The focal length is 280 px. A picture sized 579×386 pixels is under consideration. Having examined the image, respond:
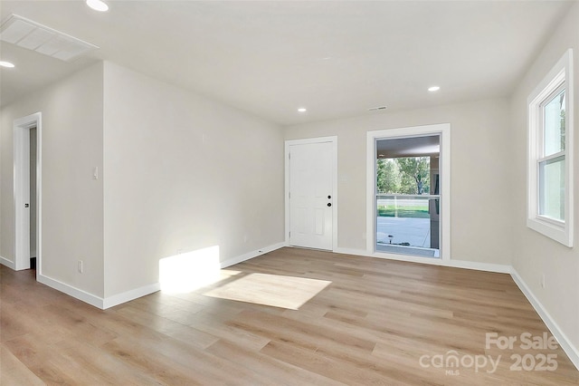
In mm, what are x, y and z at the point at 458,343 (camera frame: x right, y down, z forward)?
(1355, 1209, 2234)

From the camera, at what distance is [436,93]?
3.87 m

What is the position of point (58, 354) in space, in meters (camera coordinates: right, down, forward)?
(-1.74, 1.22, 2.10)

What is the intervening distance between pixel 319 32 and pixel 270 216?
3.72 m

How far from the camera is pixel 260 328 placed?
2.48 m

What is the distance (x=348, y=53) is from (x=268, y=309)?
2.68m

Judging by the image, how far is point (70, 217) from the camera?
320 cm

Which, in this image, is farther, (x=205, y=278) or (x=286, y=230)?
(x=286, y=230)

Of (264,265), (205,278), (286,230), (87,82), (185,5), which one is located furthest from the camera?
(286,230)

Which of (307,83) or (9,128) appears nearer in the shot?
(307,83)

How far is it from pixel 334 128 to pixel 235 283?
132 inches

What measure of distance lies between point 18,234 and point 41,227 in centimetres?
104

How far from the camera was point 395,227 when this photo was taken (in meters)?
5.19

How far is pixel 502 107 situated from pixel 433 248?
2436 millimetres

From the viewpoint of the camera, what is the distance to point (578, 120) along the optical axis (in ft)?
6.42

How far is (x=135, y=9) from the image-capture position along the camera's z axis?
2.04 m

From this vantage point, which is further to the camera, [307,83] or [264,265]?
[264,265]

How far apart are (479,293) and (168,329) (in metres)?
3.43

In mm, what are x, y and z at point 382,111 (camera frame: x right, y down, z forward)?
(1590, -1389, 4773)

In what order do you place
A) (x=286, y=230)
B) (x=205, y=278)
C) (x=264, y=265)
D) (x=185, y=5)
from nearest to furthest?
(x=185, y=5) < (x=205, y=278) < (x=264, y=265) < (x=286, y=230)

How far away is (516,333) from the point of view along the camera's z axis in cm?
237

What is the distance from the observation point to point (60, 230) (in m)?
3.32

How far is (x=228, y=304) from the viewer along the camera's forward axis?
2969 mm
